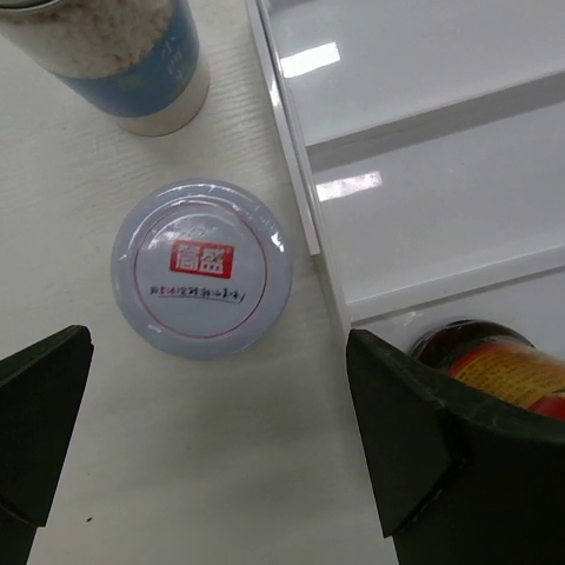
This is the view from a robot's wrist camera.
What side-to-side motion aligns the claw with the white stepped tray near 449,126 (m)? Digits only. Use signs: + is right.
0.111
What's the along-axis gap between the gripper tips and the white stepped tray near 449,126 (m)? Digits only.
0.124
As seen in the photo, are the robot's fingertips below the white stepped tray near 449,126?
yes
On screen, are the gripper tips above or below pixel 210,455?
above
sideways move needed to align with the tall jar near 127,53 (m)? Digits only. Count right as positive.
-0.028
